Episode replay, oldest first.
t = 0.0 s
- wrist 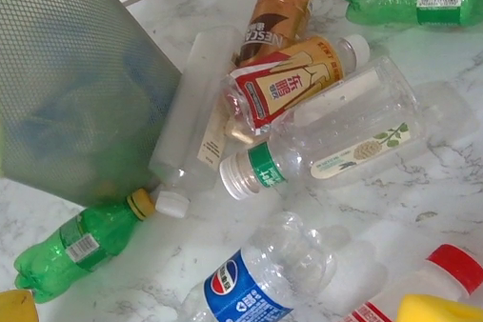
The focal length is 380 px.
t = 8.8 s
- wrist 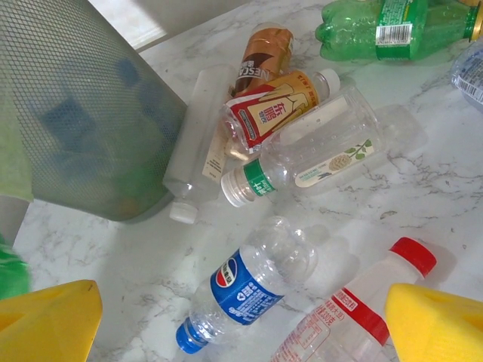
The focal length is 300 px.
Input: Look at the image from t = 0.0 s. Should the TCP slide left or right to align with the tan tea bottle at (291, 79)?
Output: Right, I think.
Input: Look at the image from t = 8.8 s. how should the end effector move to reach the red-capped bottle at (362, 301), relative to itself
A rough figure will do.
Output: You'd move 8 centimetres to the right, 9 centimetres down and 9 centimetres forward.
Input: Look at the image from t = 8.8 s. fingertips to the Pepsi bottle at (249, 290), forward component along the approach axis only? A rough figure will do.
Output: 12 centimetres forward.
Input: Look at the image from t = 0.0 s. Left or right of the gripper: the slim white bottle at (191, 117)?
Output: Left, as far as I can tell.
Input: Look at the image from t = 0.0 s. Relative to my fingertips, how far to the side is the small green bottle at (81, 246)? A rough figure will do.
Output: Should be 14 centimetres to the left.
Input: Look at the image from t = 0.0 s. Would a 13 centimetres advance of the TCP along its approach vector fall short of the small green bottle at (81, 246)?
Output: Yes.
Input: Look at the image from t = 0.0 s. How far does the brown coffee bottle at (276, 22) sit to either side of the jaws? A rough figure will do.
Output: It comes to 6 centimetres to the right.
